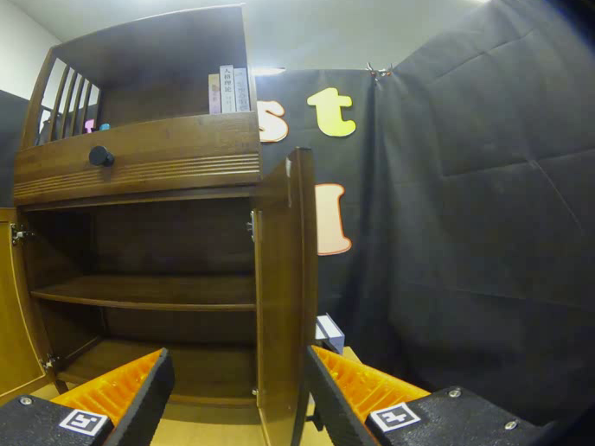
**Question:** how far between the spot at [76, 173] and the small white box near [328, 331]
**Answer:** The distance is about 622 mm.

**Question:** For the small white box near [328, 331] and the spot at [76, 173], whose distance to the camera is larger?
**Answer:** The small white box near [328, 331] is more distant.

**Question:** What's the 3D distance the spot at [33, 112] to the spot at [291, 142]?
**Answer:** roughly 892 mm

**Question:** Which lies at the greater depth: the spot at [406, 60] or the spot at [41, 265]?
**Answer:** The spot at [406, 60] is farther.

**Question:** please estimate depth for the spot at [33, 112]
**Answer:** Roughly 365 mm from the viewpoint.

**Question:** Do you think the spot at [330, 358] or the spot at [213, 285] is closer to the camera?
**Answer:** the spot at [330, 358]

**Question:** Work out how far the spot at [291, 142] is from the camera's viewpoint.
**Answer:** Around 1051 mm.

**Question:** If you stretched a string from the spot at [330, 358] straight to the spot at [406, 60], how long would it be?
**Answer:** They're about 1228 mm apart.

